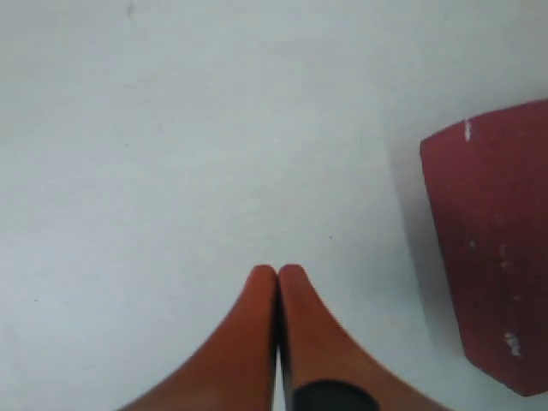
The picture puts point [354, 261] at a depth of 21.8 cm.
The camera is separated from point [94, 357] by 20.8 cm.
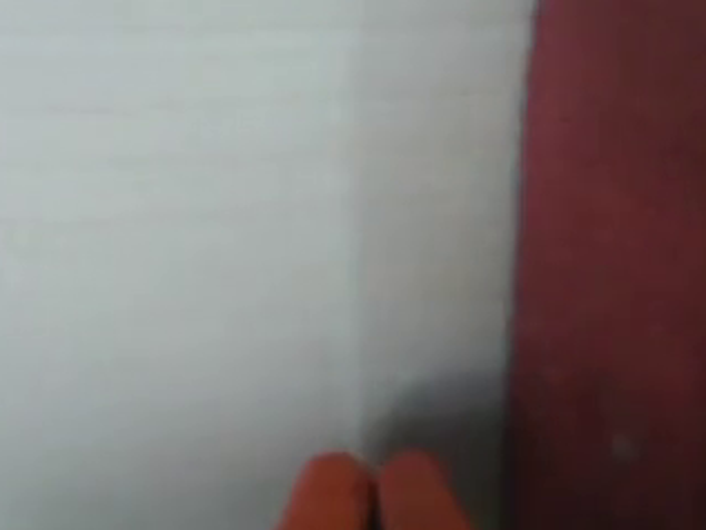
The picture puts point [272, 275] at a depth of 13.1 cm.
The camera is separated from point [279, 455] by 13.6 cm.
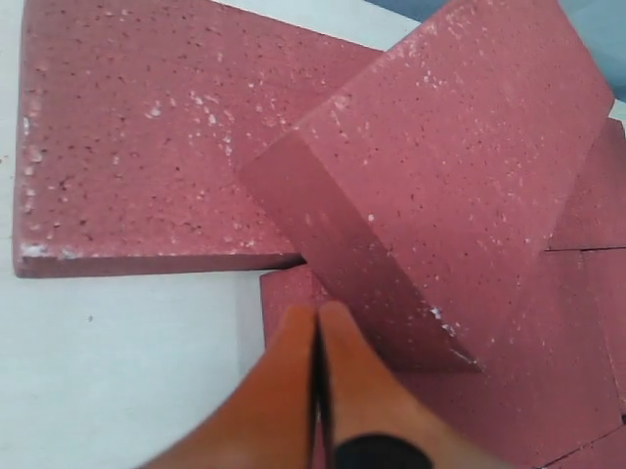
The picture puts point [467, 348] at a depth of 18.7 cm.
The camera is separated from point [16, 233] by 16.3 cm.
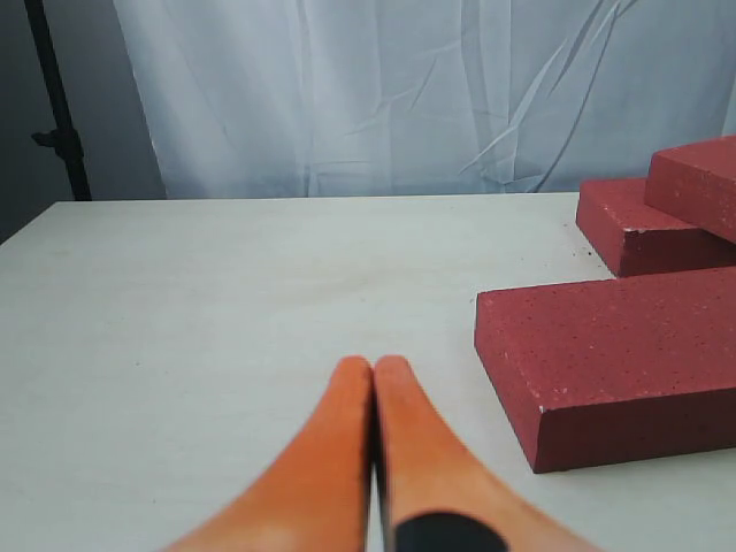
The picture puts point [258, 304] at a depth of 49.4 cm.
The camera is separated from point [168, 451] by 35.3 cm.
